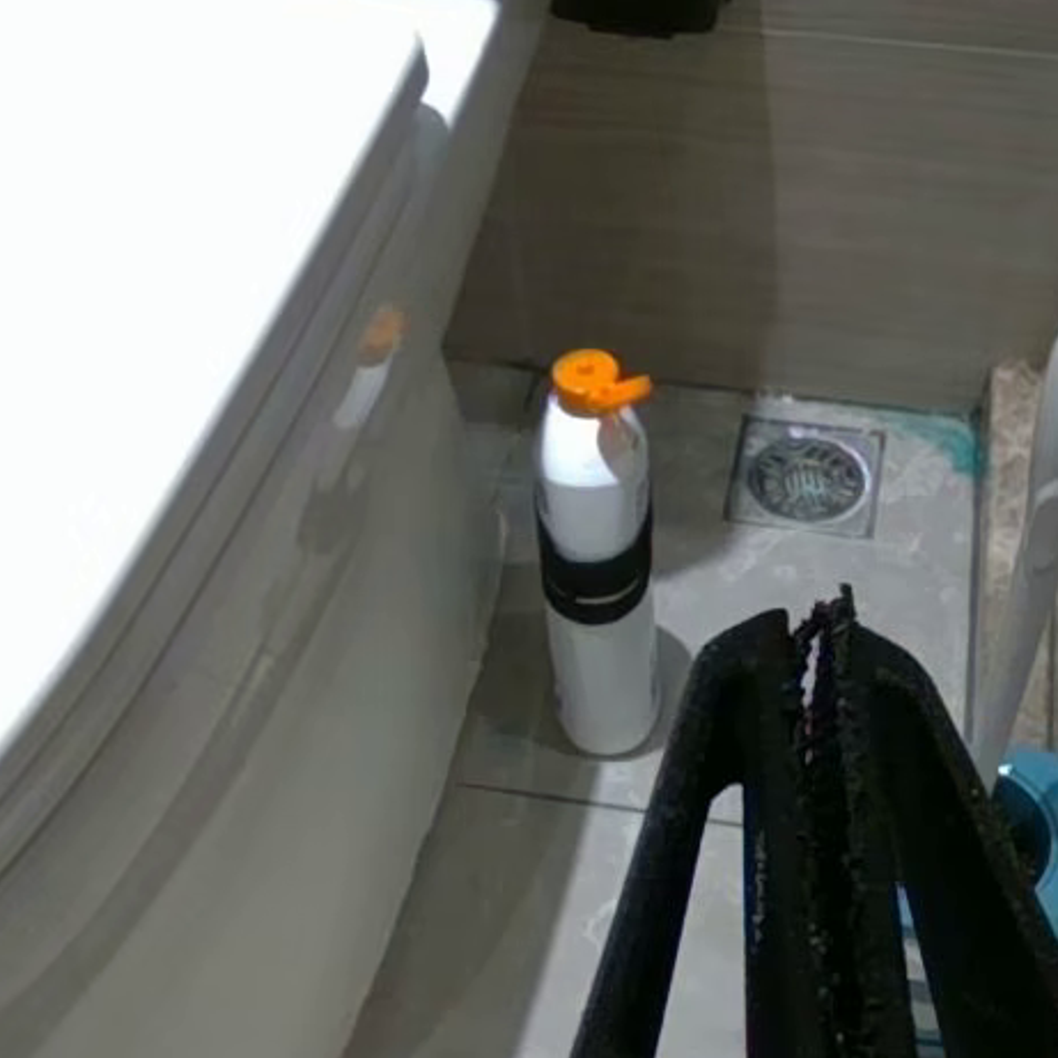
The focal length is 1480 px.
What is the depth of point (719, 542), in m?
0.928
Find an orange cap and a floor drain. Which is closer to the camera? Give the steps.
Orange cap: pixel (593, 393), depth ~ 64.1 cm
Floor drain: pixel (806, 462), depth ~ 96.7 cm
Compare the depths: 64.1 < 96.7
Closer to the camera: orange cap
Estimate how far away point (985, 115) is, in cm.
83.1
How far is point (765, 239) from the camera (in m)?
0.917
